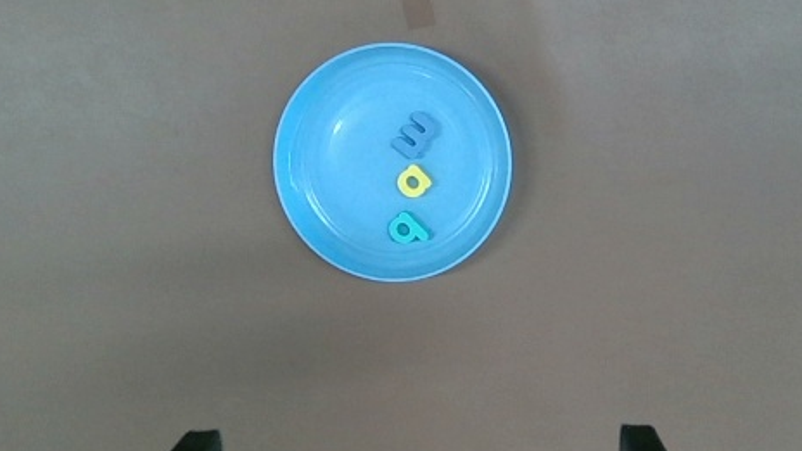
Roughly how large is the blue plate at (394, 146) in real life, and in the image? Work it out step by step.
True size ≈ 19.7 cm
Opposite edges: (273, 162), (510, 162)
Size in pixels = 510 − 273 = 237 px
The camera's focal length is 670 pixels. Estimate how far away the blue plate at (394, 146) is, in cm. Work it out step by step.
Distance = focal length × true size ÷ size in pixels = 670 × 19.7 ÷ 237 = 55.7 cm
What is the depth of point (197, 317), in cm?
60.3
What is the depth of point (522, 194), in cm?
57.8
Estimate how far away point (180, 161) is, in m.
0.587
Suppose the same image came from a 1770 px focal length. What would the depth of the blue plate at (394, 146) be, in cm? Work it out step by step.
Distance = focal length × true size ÷ size in pixels = 1770 × 19.7 ÷ 237 = 147.1 cm
